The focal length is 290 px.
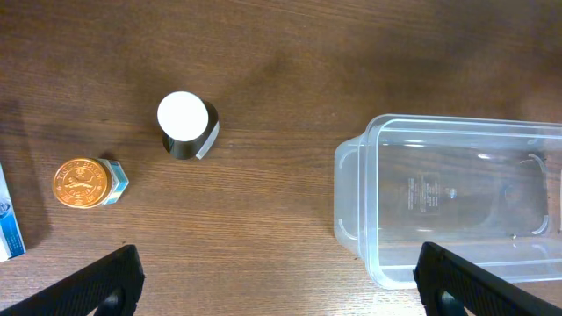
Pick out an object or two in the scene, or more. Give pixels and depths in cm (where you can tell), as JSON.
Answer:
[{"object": "white-and-blue box", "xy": [7, 220]}, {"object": "small gold-lidded jar", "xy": [84, 183], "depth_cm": 21.6}, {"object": "white cap", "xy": [185, 125], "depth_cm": 17.9}]

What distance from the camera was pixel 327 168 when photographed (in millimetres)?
311

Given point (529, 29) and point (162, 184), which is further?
point (529, 29)

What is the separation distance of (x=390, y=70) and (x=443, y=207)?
6.82 inches

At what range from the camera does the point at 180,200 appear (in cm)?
27.9

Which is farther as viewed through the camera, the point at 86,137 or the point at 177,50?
the point at 177,50

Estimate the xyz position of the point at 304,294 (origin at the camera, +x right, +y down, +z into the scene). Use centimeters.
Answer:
(2.4, 14.2, 29.6)

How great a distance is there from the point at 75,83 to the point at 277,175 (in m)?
0.21

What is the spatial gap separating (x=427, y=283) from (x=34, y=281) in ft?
1.04

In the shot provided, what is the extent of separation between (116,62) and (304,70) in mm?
190

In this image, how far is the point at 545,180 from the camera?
36.7cm

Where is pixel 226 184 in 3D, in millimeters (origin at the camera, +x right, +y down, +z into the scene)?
(-55, 26, 288)

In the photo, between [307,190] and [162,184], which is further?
[307,190]

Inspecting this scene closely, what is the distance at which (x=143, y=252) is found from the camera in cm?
26.9

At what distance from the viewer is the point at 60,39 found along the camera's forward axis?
268mm

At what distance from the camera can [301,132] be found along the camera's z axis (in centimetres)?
30.8

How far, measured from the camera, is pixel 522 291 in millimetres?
63

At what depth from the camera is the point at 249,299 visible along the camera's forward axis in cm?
28.5
